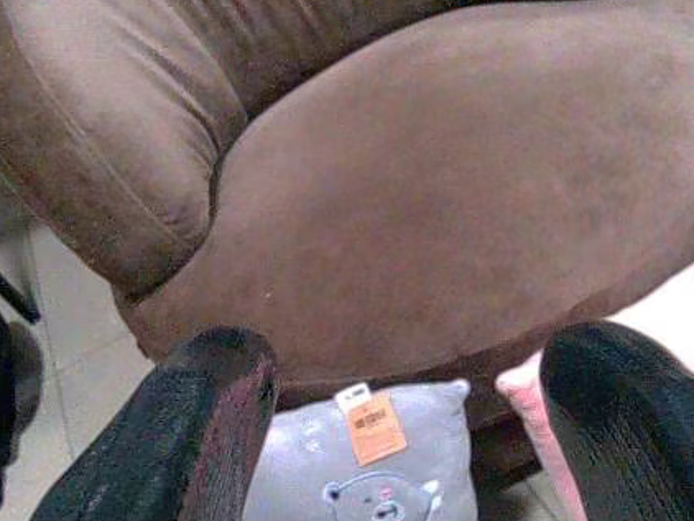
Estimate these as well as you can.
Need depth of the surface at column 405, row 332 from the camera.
about 0.601 m
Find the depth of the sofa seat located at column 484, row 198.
about 0.641 m
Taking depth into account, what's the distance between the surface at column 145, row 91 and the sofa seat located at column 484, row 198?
about 0.384 m
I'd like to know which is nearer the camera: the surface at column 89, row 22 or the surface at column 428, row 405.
the surface at column 428, row 405
